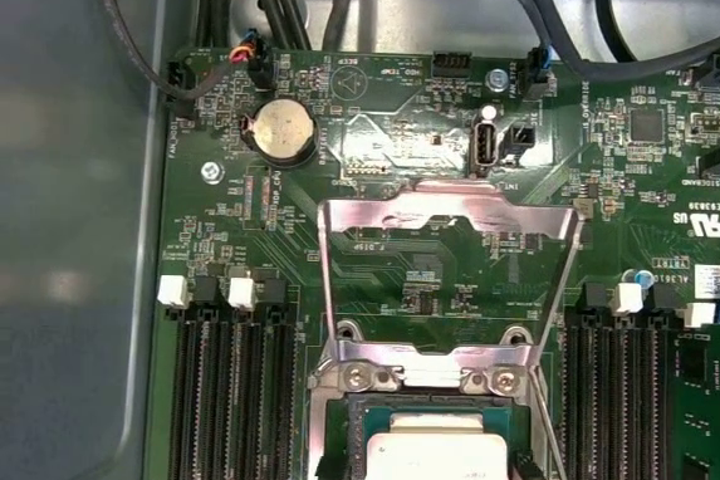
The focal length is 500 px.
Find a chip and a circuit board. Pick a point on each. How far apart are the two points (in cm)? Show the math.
Chip: at (646, 121), depth ≈ 17.0 cm
Circuit board: at (616, 152), depth ≈ 16.9 cm
Gap across the image ≈ 1.6 cm
Depth gap = 17.0 - 16.9 = 0.1 cm
Distance = sqrt(gap across the image^2 + depth gap^2) = sqrt(1.6^2 + 0.1^2) = 1.6 cm
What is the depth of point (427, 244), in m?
0.17
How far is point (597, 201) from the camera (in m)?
0.17
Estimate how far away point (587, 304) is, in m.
0.15
